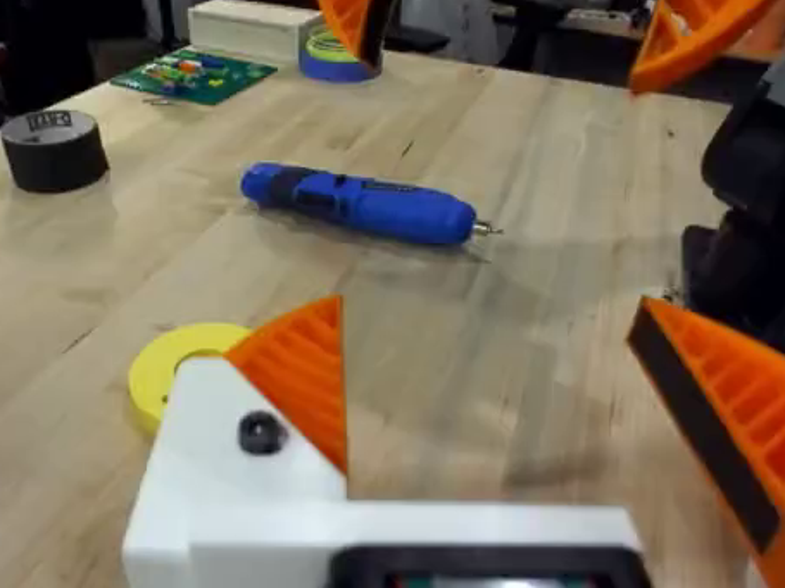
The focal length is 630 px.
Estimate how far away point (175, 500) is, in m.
0.118
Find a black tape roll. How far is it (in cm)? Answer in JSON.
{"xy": [54, 149], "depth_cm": 57.1}
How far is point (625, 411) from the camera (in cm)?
38.9
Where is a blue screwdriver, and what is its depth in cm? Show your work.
Pixel: (356, 204)
Endpoints: (240, 185), (488, 227)
Size in the image = √((488 - 240)² + (227 - 185)²) = 252 px
Physical size ≈ 22.5 cm
Distance = focal length × physical size / size in the image = 630 × 22.5 / 252 = 56.2 cm
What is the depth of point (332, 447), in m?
0.138
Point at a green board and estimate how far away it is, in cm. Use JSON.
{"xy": [192, 73], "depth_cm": 86.9}
